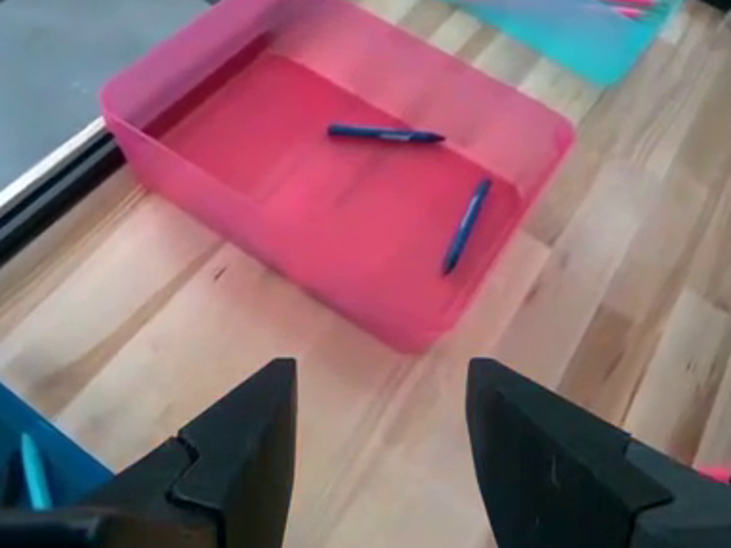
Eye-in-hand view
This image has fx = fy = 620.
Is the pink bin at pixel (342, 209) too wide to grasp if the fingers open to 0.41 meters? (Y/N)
N
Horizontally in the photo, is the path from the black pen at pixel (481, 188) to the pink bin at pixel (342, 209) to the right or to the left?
left
